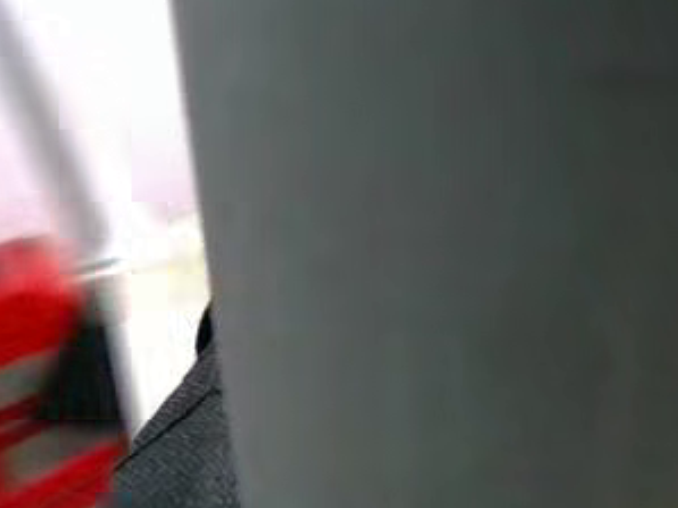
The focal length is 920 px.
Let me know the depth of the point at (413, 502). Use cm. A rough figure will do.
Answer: 5
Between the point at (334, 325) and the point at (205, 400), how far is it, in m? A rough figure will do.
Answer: 0.03
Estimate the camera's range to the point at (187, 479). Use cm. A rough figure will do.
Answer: 7
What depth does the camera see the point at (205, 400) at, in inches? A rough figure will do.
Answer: 3
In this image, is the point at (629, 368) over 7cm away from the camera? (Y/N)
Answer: N
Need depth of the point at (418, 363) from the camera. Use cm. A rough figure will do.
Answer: 5
